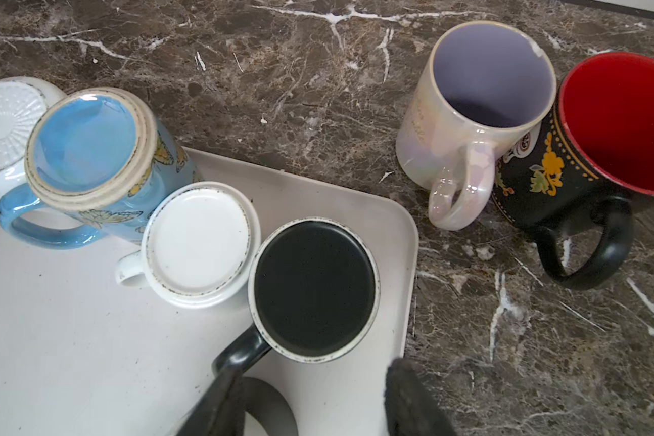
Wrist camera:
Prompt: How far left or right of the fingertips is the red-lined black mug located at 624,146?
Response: Roughly 26.2 cm to the right.

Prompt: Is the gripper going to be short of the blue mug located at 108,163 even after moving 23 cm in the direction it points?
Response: nope

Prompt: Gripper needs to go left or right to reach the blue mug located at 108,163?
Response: The answer is left.

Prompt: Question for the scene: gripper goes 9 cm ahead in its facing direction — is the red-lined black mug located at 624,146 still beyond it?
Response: yep

